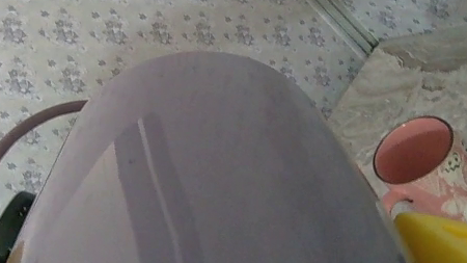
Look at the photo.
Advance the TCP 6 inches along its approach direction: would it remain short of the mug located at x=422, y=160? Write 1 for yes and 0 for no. 1
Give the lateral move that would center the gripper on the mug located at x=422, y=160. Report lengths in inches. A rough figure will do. right: 10 inches
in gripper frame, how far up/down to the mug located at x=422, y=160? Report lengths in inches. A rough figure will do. down: 8 inches
